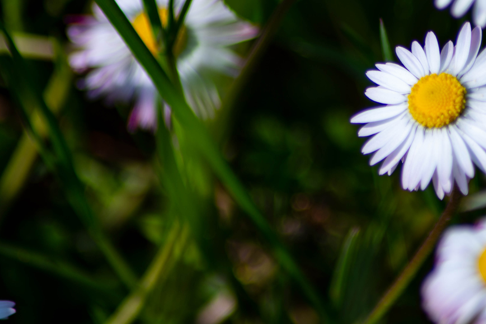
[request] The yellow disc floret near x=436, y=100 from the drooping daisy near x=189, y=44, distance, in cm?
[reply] I'd say 5.3 cm.
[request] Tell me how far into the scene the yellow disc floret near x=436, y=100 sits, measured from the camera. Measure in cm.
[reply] The depth is 9.8 cm.
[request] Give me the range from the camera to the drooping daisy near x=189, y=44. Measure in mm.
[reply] The depth is 137 mm.
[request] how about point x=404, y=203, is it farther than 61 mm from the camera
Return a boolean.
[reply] true
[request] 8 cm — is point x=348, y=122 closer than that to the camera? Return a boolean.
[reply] false
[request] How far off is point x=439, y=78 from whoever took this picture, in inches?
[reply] Somewhere near 3.9 in.
